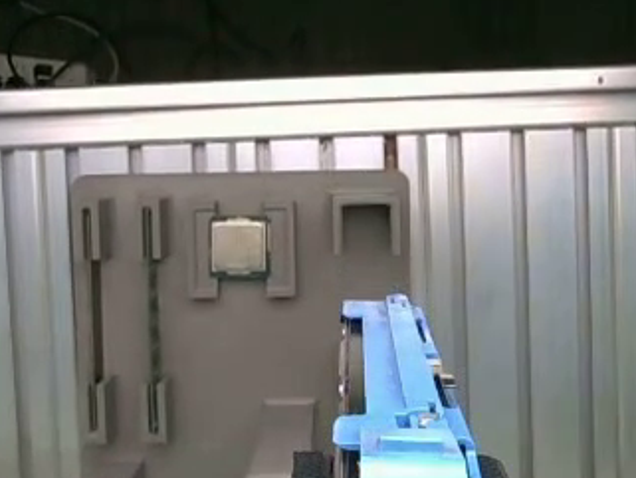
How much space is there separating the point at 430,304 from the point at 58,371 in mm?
239

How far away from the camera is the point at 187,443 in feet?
1.644

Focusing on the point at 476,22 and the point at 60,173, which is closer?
the point at 60,173

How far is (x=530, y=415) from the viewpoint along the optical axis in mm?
503

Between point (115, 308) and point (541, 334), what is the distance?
10.48 inches

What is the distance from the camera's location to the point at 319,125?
1.595 ft

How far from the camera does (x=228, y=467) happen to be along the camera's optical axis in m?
0.503

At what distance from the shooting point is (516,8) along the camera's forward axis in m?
1.280

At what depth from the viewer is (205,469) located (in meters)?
0.504

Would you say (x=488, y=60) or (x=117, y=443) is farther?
(x=488, y=60)

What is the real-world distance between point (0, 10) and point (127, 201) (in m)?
0.985

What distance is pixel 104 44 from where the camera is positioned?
130.0cm

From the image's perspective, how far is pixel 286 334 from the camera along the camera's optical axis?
1.607 ft

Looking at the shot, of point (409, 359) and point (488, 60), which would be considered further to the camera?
point (488, 60)

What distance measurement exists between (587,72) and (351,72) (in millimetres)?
845

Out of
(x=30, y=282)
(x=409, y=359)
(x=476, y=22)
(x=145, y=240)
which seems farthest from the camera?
(x=476, y=22)

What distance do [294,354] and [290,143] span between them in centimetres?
13.0

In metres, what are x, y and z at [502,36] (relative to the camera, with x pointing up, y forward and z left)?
(0.340, 1.285, -0.310)

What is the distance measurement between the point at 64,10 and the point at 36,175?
0.904 meters

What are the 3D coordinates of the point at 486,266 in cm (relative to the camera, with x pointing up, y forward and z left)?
(-1.7, 49.3, -10.7)

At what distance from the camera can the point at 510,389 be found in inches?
19.73

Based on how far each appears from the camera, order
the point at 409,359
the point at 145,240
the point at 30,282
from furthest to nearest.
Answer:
1. the point at 30,282
2. the point at 145,240
3. the point at 409,359

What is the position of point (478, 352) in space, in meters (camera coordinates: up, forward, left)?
(-0.071, 0.499, -0.102)
